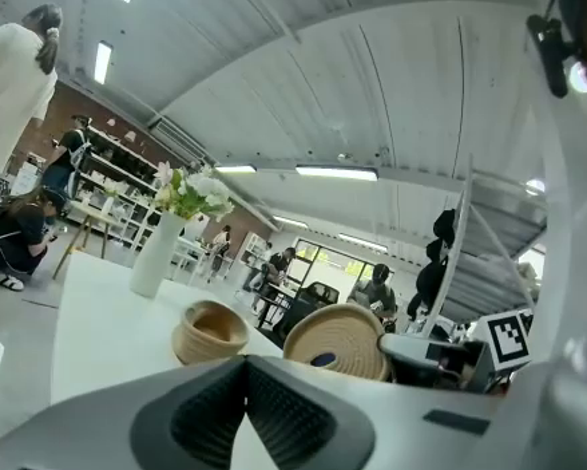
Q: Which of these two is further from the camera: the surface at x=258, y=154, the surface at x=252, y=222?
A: the surface at x=252, y=222
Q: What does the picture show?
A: A gripper faces a white table with a vase of flowers and woven baskets, in a large room with people and shelves.
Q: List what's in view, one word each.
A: Table, vase, flowers, baskets, people, shelves, lights, ceiling, gripper, marker
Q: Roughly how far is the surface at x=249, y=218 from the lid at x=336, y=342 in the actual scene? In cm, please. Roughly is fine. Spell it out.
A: four hundred eighty-nine centimetres
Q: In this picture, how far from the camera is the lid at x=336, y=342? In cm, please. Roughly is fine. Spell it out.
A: thirty centimetres
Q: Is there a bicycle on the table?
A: No, there isn't.
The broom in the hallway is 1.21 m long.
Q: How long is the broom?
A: 1.21 m
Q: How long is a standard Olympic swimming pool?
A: 50 metres
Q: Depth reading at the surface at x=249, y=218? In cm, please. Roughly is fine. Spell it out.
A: five hundred one centimetres
